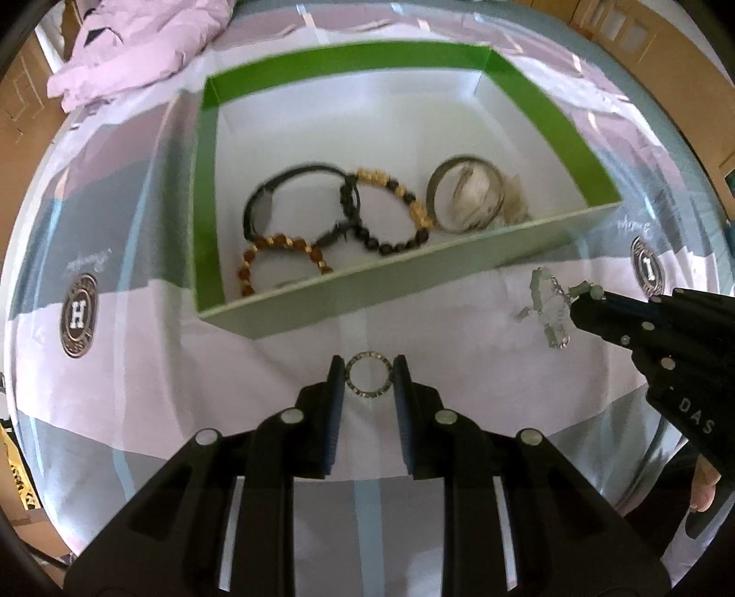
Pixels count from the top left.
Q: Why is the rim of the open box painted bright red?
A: It's green, not red.
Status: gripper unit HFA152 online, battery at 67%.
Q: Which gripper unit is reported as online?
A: The unit reported online is HFA152.
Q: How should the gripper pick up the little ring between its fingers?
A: Close the fingers gently on its opposite sides so it isn't bent or flicked away.
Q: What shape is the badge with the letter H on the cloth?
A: The badge with the H is round.
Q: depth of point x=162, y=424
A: ~14 cm
